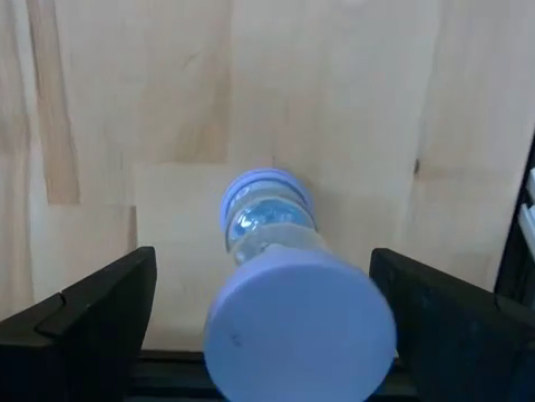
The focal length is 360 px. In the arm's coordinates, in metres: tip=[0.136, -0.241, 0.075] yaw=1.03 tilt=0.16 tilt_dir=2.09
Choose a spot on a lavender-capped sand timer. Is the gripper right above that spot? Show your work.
Lavender-capped sand timer: pixel (302, 325)
Going straight down, the gripper lands at: (261, 267)
Offset right in the picture ≈ 0.004 m
Offset up in the picture ≈ -0.001 m
Picture right, in the arm's axes = (cos(yaw), sin(yaw)) = (cos(1.03), sin(1.03)) = (0.515, 0.857)
Picture up, in the arm's axes = (-sin(yaw), cos(yaw)) = (-0.857, 0.515)
Move = offset right × picture right + offset up × picture up = 0.004 × (0.515, 0.857) + (-0.001) × (-0.857, 0.515) = (0.003, 0.003) m
New position = tip + move = (0.136, -0.241) + (0.003, 0.003) = (0.139, -0.238) m
Length of the move = √(0.003² + 0.003²) = 0.004 m
Lined up (within 0.02 m)? 0.004 < 0.02, so yes
